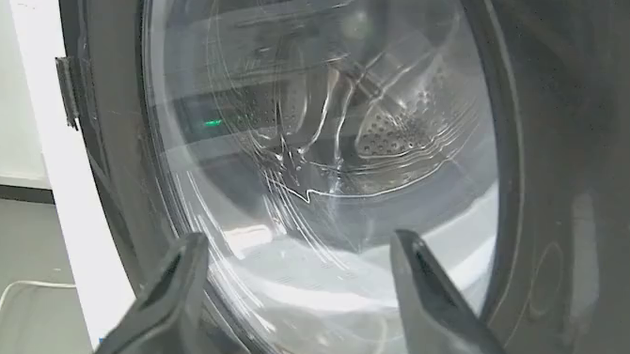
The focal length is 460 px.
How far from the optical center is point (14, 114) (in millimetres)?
1087

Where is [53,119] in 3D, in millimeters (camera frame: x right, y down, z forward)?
(-254, -55, 444)

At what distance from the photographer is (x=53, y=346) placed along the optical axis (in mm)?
733

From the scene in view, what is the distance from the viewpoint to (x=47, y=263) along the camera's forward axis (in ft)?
3.098

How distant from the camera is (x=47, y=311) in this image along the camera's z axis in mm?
809

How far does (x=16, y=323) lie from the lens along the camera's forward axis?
2.561 ft

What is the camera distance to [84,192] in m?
0.475

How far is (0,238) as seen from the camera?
1030mm

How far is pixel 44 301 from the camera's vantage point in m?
0.833

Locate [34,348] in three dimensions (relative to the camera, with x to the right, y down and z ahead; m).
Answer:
(-0.471, 0.288, 0.728)

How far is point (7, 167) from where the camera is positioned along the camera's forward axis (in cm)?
115.0
